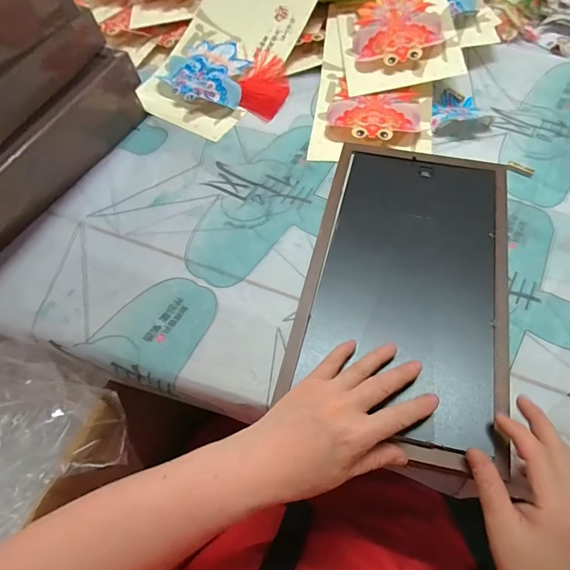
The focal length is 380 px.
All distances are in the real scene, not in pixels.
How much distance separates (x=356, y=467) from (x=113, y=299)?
1.061 ft

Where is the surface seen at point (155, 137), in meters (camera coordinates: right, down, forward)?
(-0.181, -0.212, 0.584)

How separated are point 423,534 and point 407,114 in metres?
0.548

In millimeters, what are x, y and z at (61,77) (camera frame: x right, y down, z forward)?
(-278, -263, 533)

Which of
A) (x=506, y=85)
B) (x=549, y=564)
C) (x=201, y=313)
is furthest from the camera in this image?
(x=506, y=85)

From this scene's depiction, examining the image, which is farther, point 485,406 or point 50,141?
point 50,141

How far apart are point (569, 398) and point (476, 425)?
12.7 cm

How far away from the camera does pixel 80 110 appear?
512 millimetres

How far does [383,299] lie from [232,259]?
0.191 metres

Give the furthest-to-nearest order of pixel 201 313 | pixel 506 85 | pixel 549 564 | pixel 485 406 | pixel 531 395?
pixel 506 85 → pixel 201 313 → pixel 531 395 → pixel 485 406 → pixel 549 564

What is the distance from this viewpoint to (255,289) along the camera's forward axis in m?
0.444

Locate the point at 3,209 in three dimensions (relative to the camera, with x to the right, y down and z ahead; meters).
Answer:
(-0.306, -0.083, 0.474)

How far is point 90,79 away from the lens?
517mm

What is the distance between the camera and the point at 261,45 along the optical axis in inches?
24.69

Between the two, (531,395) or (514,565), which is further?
(531,395)

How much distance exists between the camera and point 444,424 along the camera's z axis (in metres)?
0.300

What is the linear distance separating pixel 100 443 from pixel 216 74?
533mm

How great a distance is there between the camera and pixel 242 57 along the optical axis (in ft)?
2.045

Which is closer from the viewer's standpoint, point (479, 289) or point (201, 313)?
point (479, 289)

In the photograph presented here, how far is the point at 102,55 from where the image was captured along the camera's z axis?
53.9cm

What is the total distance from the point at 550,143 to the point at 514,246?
7.63 inches

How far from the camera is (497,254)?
376 mm

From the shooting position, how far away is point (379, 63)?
1.865ft
